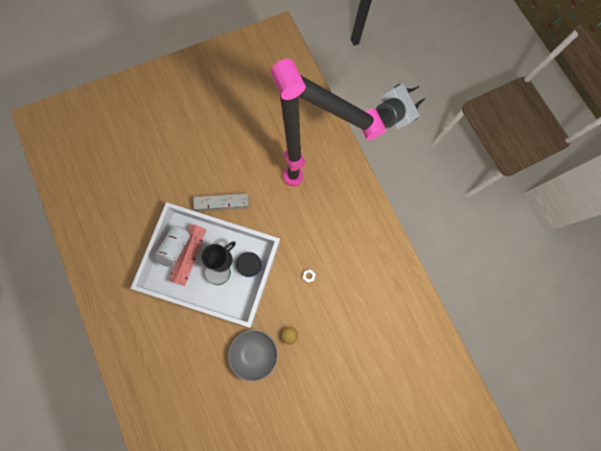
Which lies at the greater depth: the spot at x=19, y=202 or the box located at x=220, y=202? spot at x=19, y=202
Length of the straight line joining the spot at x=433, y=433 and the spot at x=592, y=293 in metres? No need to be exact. 1.7
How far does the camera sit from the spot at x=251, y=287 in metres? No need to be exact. 1.3
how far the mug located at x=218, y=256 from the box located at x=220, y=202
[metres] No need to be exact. 0.2
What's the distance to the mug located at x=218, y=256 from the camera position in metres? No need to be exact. 1.3
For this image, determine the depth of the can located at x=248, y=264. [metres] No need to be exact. 1.3
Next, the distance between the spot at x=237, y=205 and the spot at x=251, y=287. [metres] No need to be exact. 0.3
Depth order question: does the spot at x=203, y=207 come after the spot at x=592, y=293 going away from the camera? No
